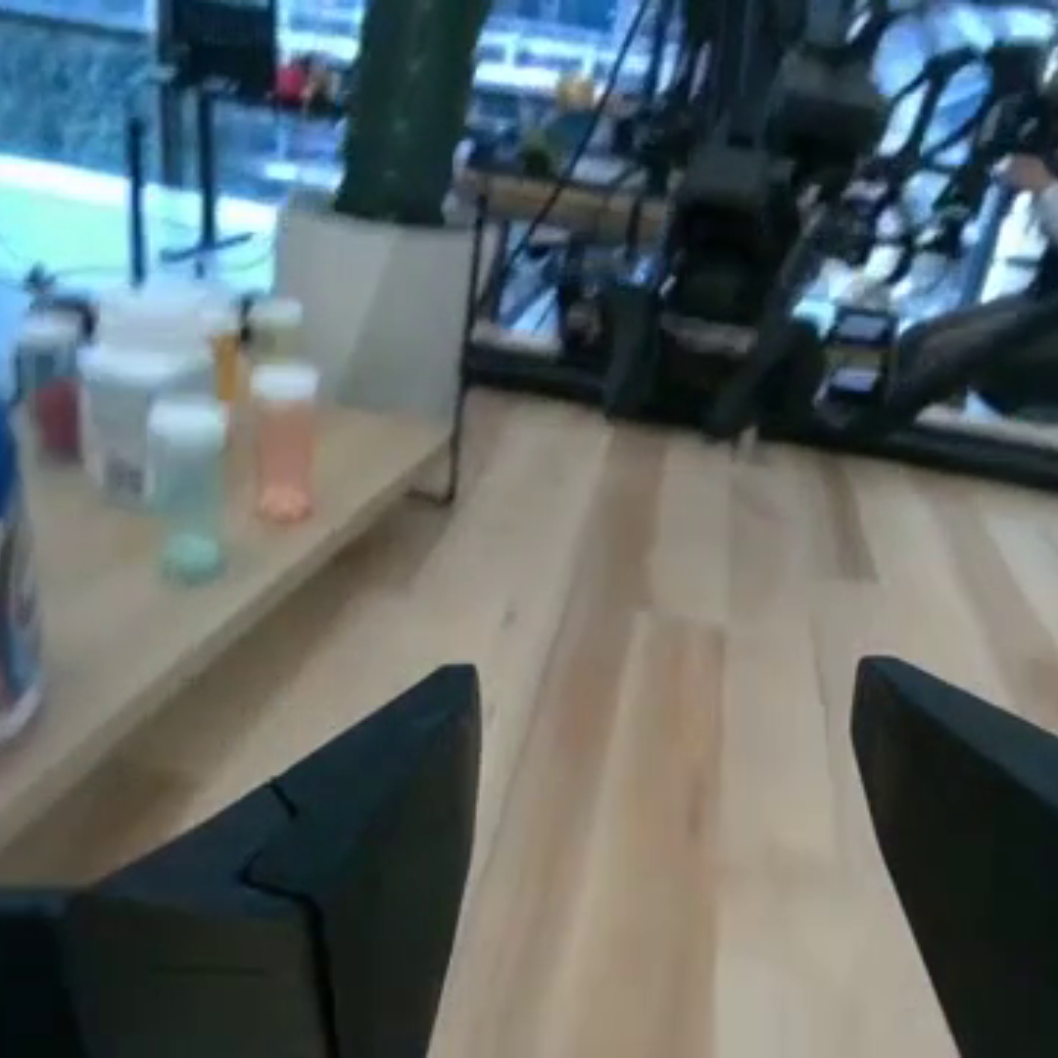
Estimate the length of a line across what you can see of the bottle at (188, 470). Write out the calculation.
Real span ≈ 6.7 cm
Edges: (188, 398), (188, 580)
Apparent span = 580 - 398 = 182 px
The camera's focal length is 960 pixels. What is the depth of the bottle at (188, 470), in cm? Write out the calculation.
Depth = focal length * real span / apparent span = 960 * 6.7 / 182 = 35.3 cm
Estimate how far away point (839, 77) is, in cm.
48.3
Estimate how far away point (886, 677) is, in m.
0.099
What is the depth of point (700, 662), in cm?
44.0
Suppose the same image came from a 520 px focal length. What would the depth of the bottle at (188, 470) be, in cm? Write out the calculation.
Depth = focal length * real span / apparent span = 520 * 6.7 / 182 = 19.1 cm
